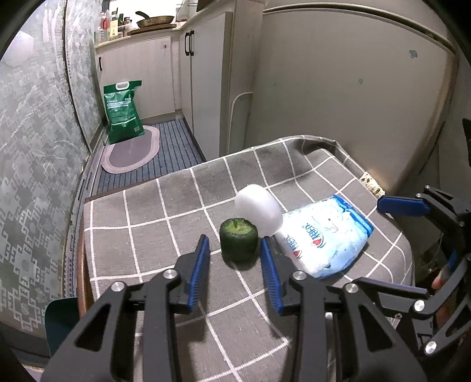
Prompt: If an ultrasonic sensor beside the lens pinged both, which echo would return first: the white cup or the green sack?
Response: the white cup

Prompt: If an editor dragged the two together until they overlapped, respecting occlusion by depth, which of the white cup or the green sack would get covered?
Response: the green sack

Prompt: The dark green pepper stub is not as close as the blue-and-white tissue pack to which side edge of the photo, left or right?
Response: right

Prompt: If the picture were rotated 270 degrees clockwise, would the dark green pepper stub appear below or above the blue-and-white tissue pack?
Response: below

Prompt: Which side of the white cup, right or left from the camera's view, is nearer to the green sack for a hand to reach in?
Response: left

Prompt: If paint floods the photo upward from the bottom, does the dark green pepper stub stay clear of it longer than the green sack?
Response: no

